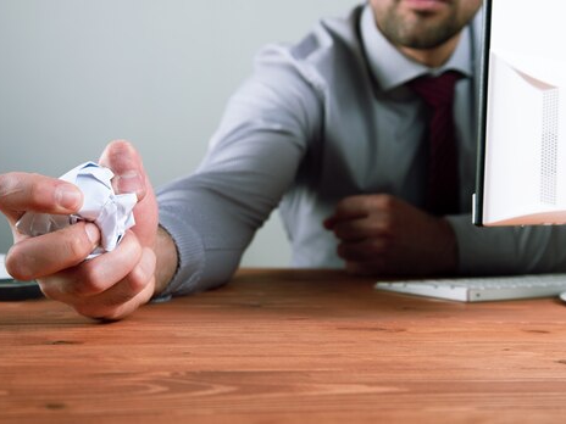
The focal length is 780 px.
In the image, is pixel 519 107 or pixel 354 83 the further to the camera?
pixel 354 83

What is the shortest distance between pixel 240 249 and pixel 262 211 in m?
0.11

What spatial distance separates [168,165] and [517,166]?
1876 mm

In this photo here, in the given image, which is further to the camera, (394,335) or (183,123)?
(183,123)

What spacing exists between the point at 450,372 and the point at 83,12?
2.22 meters

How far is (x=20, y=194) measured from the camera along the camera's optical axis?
23.4 inches

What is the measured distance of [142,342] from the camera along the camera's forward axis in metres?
0.64

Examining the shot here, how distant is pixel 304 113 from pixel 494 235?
0.40 metres

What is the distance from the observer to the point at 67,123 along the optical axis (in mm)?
2513

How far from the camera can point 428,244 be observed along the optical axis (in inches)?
49.2

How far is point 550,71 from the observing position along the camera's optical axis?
2.74 feet

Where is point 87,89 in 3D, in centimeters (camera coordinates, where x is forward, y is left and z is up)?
(251, 63, 40)

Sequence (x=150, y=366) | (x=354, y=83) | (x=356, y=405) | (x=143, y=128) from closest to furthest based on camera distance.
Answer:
1. (x=356, y=405)
2. (x=150, y=366)
3. (x=354, y=83)
4. (x=143, y=128)

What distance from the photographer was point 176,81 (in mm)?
2560

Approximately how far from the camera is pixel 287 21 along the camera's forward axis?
8.67 ft

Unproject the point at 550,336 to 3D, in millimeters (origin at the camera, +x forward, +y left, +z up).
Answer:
(717, -241, -113)

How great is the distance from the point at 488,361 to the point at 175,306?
372 mm

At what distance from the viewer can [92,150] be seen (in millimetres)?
2539

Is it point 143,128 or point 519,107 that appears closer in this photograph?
point 519,107

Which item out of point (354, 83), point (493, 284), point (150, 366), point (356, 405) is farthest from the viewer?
point (354, 83)

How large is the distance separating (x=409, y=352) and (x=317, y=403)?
173mm

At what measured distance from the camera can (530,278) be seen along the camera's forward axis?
3.65ft

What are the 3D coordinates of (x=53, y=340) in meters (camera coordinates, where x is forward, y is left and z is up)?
(0.64, 0.19, -0.11)
